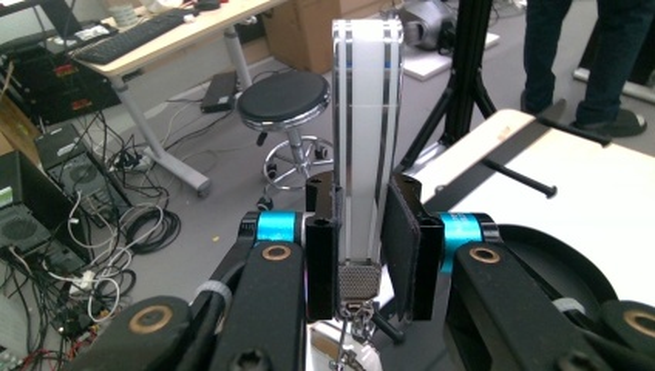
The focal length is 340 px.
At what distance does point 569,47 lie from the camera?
6.533ft

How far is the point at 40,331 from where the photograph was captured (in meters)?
1.07

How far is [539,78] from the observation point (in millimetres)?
1382

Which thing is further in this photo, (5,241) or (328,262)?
(5,241)

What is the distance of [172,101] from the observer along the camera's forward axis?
83.99 inches

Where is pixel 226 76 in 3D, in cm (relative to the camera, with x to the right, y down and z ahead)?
(-66.5, -71.4, 219.1)

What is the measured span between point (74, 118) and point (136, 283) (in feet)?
5.38

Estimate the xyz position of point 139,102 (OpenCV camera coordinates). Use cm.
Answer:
(-84.6, -37.3, 150.0)

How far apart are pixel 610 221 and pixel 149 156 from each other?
175.5 centimetres

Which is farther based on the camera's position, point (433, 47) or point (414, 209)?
point (433, 47)

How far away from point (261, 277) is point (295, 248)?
1.1cm

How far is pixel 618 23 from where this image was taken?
1.15 metres

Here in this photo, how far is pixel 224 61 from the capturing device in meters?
1.72

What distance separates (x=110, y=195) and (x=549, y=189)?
153.2 cm

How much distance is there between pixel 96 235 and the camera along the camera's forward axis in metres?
1.36

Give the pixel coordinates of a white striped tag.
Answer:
(366, 130)

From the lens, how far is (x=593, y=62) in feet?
4.26

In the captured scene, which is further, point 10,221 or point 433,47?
point 433,47
